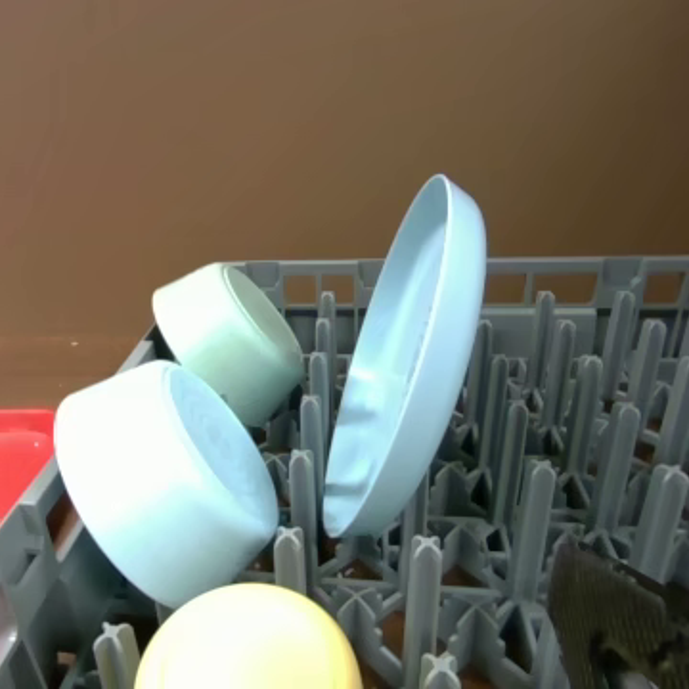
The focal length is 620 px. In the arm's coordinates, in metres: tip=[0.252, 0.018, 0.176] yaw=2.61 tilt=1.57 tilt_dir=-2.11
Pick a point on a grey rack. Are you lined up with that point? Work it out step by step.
Grey rack: at (657, 437)
Going straight down, the gripper lands: below the picture
Offset right in the picture ≈ 0.255 m
Offset up in the picture ≈ 0.273 m
Picture right, in the arm's axes = (cos(yaw), sin(yaw)) = (cos(2.61), sin(2.61)) = (-0.862, 0.507)
Picture up, in the arm's axes = (-sin(yaw), cos(yaw)) = (-0.507, -0.862)
Move = offset right × picture right + offset up × picture up = 0.255 × (-0.862, 0.507) + 0.273 × (-0.507, -0.862) = (-0.358, -0.106) m
New position = tip + move = (0.252, 0.018) + (-0.358, -0.106) = (-0.106, -0.088) m
Distance to move = √((-0.358)² + (-0.106)²) = 0.373 m
Lined up (within 0.02 m)? 0.373 ≥ 0.02, so no
